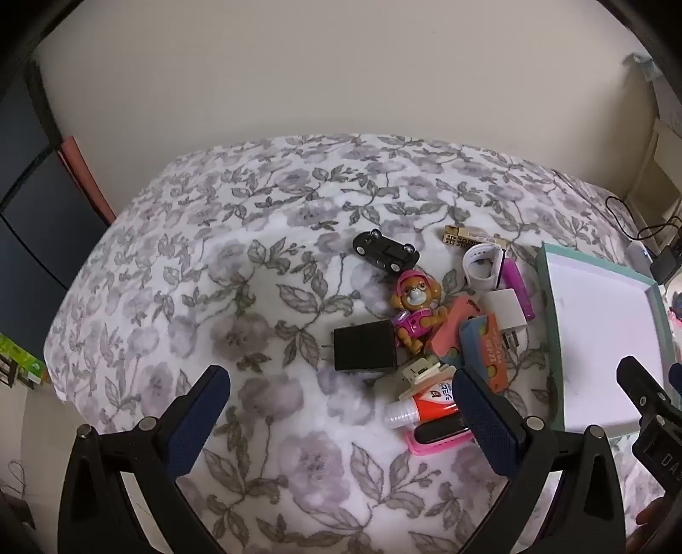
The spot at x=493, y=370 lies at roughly 19.3 cm from the camera.
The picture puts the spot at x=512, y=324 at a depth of 21.0 cm.
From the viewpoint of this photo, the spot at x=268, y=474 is 18.6 cm away.
